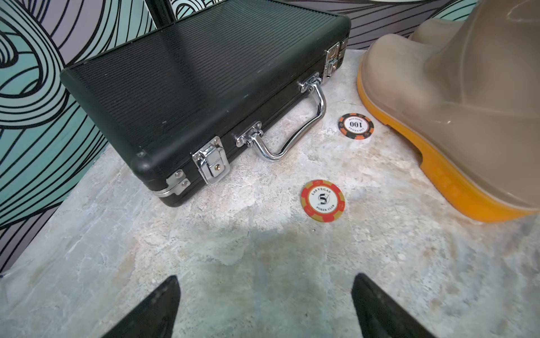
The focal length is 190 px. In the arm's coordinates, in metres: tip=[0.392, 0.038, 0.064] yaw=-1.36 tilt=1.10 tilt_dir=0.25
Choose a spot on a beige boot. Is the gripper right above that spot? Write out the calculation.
Beige boot: at (456, 96)
Going straight down, the gripper lands at: (272, 293)
Error right in the image ≈ 0.161 m
Error up in the image ≈ 0.126 m
Image right, in the arm's axes = (cos(yaw), sin(yaw)) = (cos(-1.36), sin(-1.36)) = (0.209, -0.978)
Image up, in the arm's axes = (-sin(yaw), cos(yaw)) = (0.978, 0.209)
Move = error right * image right + error up * image up = 0.161 * (0.209, -0.978) + 0.126 * (0.978, 0.209) = (0.157, -0.131) m
New position = tip + move = (0.392, 0.038) + (0.157, -0.131) = (0.549, -0.093) m
Length of the move = sqrt(0.157^2 + (-0.131)^2) = 0.204 m
Lined up (within 0.02 m)? 0.204 >= 0.02, so no
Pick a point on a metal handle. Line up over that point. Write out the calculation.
Metal handle: at (252, 136)
Going straight down, the gripper lands at: (272, 293)
Error right in the image ≈ -0.017 m
Error up in the image ≈ 0.123 m
Image right, in the arm's axes = (cos(yaw), sin(yaw)) = (cos(-1.36), sin(-1.36)) = (0.209, -0.978)
Image up, in the arm's axes = (-sin(yaw), cos(yaw)) = (0.978, 0.209)
Move = error right * image right + error up * image up = -0.017 * (0.209, -0.978) + 0.123 * (0.978, 0.209) = (0.117, 0.042) m
New position = tip + move = (0.392, 0.038) + (0.117, 0.042) = (0.509, 0.080) m
Length of the move = sqrt(0.117^2 + 0.042^2) = 0.124 m
Lined up to begin with (within 0.02 m)? 0.124 >= 0.02, so no
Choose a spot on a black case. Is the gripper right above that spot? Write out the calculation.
Black case: at (209, 75)
Going straight down, the gripper lands at: (272, 293)
Error right in the image ≈ -0.057 m
Error up in the image ≈ 0.172 m
Image right, in the arm's axes = (cos(yaw), sin(yaw)) = (cos(-1.36), sin(-1.36)) = (0.209, -0.978)
Image up, in the arm's axes = (-sin(yaw), cos(yaw)) = (0.978, 0.209)
Move = error right * image right + error up * image up = -0.057 * (0.209, -0.978) + 0.172 * (0.978, 0.209) = (0.156, 0.092) m
New position = tip + move = (0.392, 0.038) + (0.156, 0.092) = (0.548, 0.130) m
Length of the move = sqrt(0.156^2 + 0.092^2) = 0.181 m
Lined up (within 0.02 m)? 0.181 >= 0.02, so no
